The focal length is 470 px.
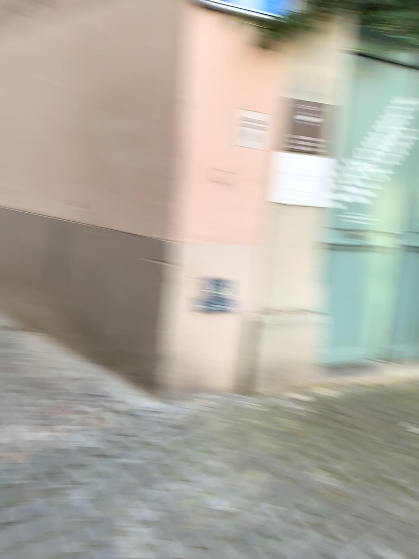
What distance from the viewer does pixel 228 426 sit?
246cm

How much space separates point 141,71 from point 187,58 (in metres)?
0.26

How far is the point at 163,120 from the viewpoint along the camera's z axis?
2.44 m

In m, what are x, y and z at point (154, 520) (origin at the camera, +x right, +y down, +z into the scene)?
(-0.20, 0.90, 1.77)

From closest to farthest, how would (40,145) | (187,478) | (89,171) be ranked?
(187,478) → (89,171) → (40,145)

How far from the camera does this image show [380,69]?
118 inches

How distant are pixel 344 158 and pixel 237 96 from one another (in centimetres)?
85

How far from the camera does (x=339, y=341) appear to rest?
3.05 metres

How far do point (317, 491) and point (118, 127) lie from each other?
1.97 meters

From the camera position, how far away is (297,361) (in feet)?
9.44

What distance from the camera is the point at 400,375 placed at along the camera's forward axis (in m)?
3.19

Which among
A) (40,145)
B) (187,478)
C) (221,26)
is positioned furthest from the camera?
(40,145)

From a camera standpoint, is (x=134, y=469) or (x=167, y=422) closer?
(x=134, y=469)

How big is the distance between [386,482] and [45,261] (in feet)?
7.28

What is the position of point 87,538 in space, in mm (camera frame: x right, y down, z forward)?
(-427, 907, 1666)

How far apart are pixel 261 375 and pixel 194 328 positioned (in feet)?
1.61

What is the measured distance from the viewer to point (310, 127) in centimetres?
258

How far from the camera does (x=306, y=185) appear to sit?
2769 mm

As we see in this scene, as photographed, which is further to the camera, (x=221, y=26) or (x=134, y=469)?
(x=221, y=26)

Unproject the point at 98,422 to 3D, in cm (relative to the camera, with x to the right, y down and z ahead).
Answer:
(-56, 72, 240)

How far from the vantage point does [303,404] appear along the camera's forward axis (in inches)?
109

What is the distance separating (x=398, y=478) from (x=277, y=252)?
4.43 feet
